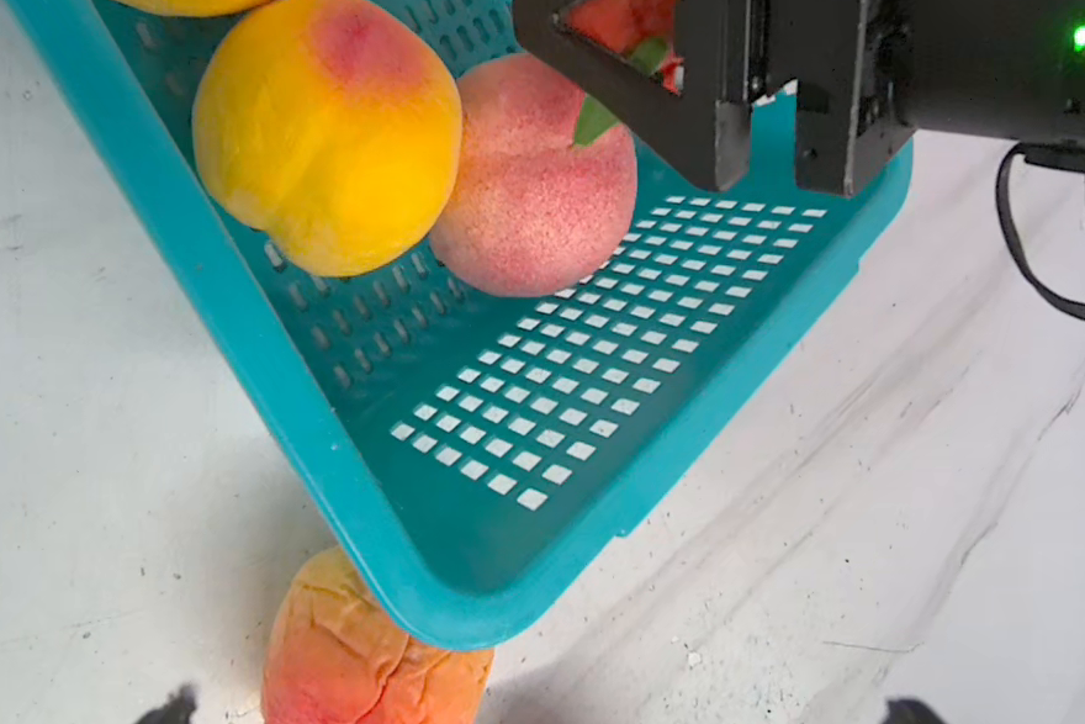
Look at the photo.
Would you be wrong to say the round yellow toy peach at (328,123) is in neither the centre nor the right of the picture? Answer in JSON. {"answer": "no"}
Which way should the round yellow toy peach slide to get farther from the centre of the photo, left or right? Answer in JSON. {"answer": "left"}
